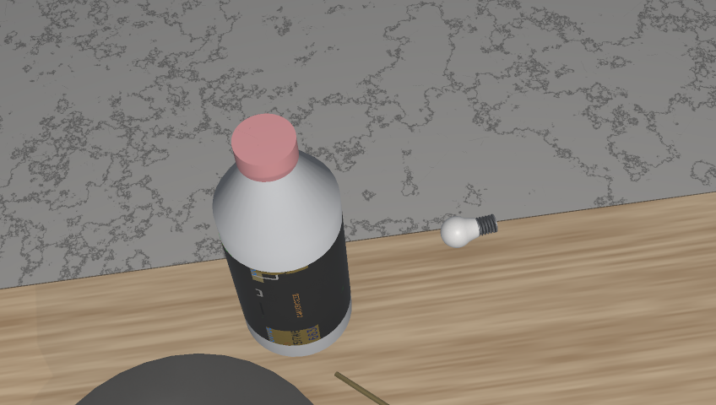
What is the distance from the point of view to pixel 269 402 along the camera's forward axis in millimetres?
545

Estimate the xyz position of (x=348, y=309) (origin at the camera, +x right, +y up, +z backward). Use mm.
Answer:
(-6, -62, -573)

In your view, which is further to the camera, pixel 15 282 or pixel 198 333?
pixel 15 282

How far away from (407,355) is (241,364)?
0.314 feet

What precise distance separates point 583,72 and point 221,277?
3.533 feet

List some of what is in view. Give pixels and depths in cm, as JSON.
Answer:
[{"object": "bulb", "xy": [466, 229], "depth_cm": 59.5}]

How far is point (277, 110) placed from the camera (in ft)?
5.052

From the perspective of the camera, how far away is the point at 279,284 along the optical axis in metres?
0.501

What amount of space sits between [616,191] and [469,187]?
0.698 feet

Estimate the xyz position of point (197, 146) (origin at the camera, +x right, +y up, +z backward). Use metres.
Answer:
(-0.245, 0.086, -1.507)

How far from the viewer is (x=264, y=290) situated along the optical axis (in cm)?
50.8

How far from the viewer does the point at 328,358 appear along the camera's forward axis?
57.1 cm

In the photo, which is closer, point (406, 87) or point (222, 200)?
point (222, 200)

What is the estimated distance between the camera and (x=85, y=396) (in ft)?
1.799

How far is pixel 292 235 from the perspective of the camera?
0.473 m

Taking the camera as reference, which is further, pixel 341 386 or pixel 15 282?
pixel 15 282

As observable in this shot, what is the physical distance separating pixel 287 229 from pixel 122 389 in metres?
0.156

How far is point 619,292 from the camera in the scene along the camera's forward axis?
1.925 feet
